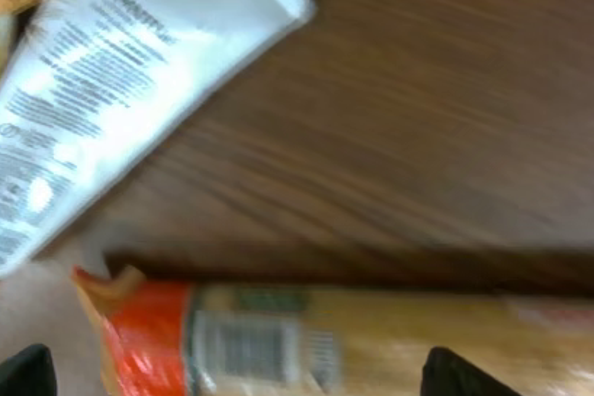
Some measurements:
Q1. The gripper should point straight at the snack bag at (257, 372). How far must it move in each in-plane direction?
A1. The in-plane displacement between the gripper axis and the snack bag at (257, 372) amounts to 1 cm to the right and 6 cm down.

